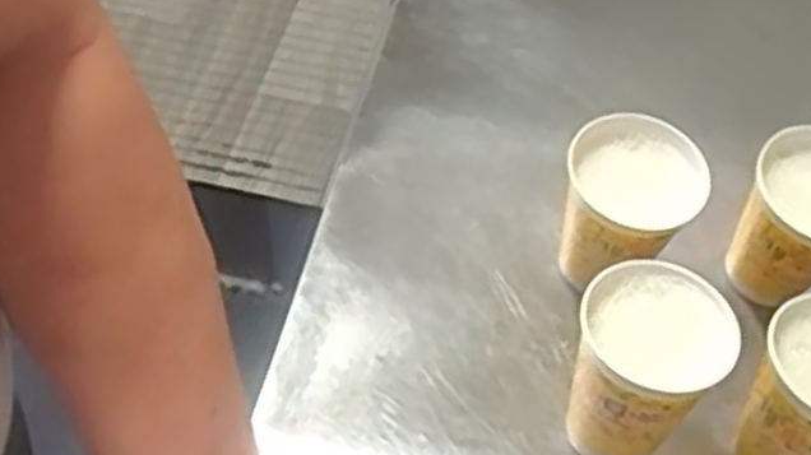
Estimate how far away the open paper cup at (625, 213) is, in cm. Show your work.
Opposite edges: (583, 125), (582, 291)
Physical size ≈ 10.0 cm
Size in the image = √((583 - 582)² + (291 - 125)²) = 166 px
Focal length ≈ 1020 px
Depth = focal length · physical size / size in the image = 1020 · 10.0 / 166 = 61.4 cm
